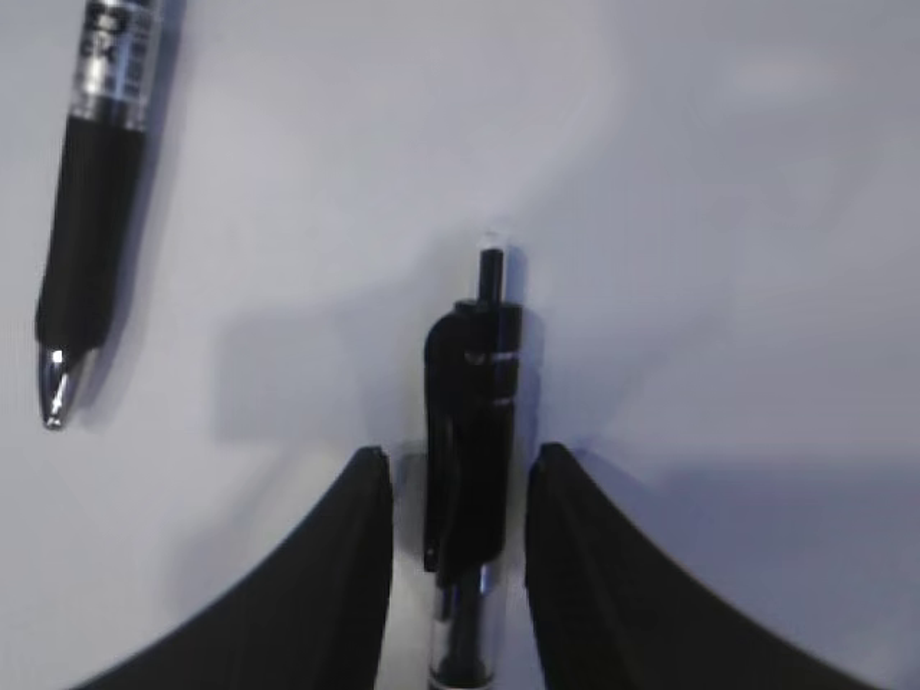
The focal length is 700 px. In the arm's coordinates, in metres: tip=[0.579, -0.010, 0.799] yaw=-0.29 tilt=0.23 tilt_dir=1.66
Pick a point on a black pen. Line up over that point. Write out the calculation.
Black pen: pixel (467, 431)
Spot straight below the gripper: (455, 464)
Error right in the image: about 0.003 m
Error up in the image: about 0.008 m
Image right, in the arm's axes = (cos(yaw), sin(yaw)) = (cos(-0.29), sin(-0.29)) = (0.958, -0.286)
Image up, in the arm's axes = (-sin(yaw), cos(yaw)) = (0.286, 0.958)
Move = error right * image right + error up * image up = 0.003 * (0.958, -0.286) + 0.008 * (0.286, 0.958) = (0.005, 0.007) m
Goal = tip + move = (0.579, -0.010) + (0.005, 0.007) = (0.584, -0.003) m
Length of the move = sqrt(0.005^2 + 0.007^2) = 0.009 m
Lined up to begin with (within 0.02 m)? 0.009 < 0.02, so yes
